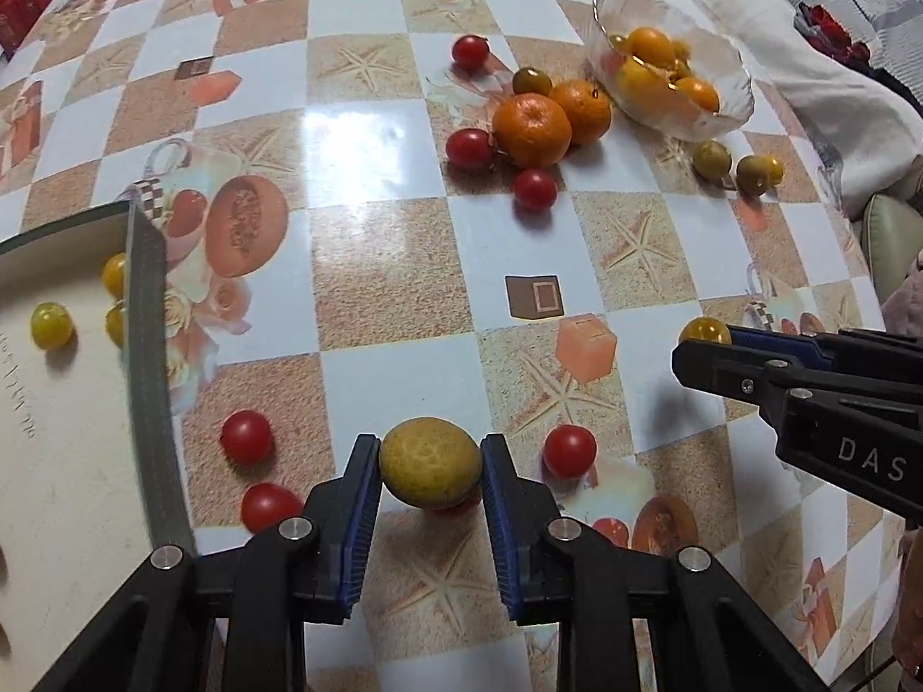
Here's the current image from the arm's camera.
Please estimate how far the tan round fruit at (428,472) lies from the cream tray at (77,488). Measure in cm. Roughly is fine. 16 centimeters
In terms of distance to the camera, which is greater: the tan round fruit at (428,472) or the cream tray at (77,488)? the cream tray
What width must the gripper clear to close on the tan round fruit at (428,472)? Measure in cm. Roughly is fine. 3 centimeters
